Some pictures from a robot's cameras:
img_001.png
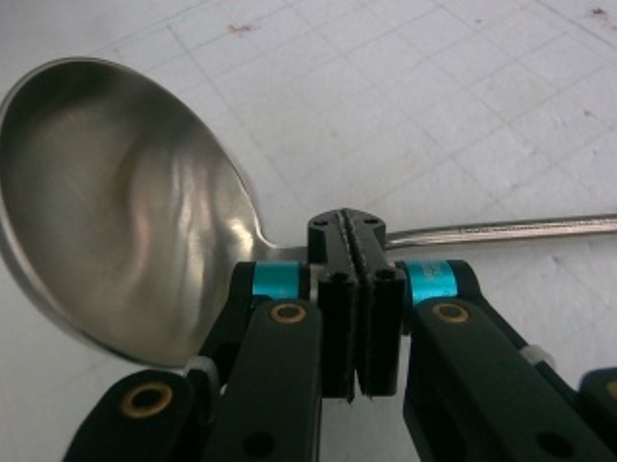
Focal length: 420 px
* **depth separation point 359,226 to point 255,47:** 7 centimeters.
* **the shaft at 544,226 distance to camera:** 12 centimeters.
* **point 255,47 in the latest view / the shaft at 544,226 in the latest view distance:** 12 centimeters.
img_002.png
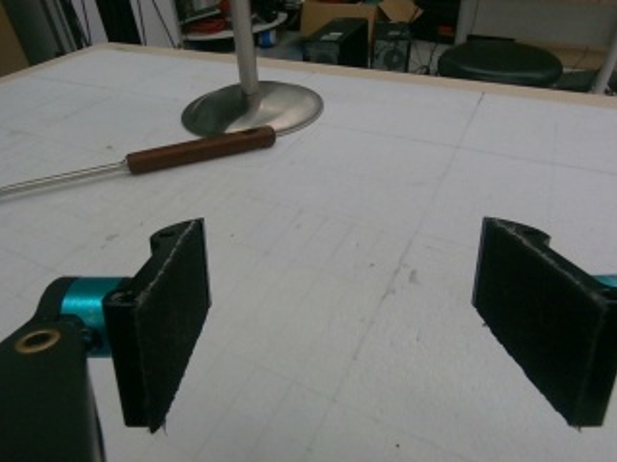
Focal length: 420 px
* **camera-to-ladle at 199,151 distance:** 35 centimeters.
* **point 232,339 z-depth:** 21 centimeters.
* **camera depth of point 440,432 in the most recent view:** 17 centimeters.
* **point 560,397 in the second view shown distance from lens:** 8 centimeters.
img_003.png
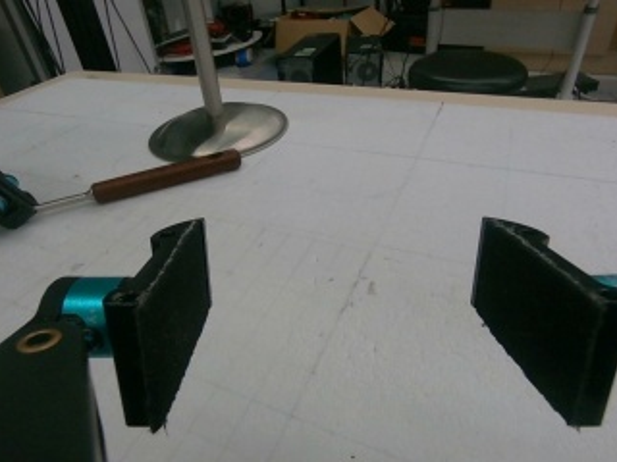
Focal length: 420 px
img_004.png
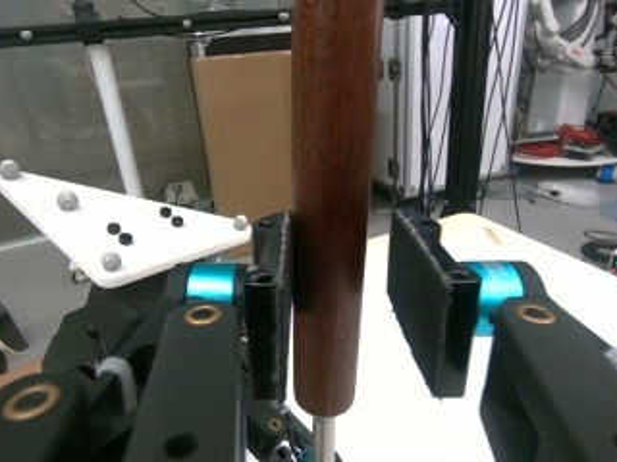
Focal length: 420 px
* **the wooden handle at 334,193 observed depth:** 9 centimeters.
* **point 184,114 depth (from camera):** 241 centimeters.
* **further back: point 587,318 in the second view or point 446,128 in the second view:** Point 446,128 in the second view.
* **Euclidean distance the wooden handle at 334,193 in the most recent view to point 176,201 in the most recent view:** 228 centimeters.
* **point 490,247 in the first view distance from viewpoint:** 12 centimeters.
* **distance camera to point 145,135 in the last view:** 236 centimeters.
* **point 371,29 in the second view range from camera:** 193 centimeters.
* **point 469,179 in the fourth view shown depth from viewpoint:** 146 centimeters.
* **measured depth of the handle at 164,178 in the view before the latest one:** 35 centimeters.
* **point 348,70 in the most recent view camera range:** 8 centimeters.
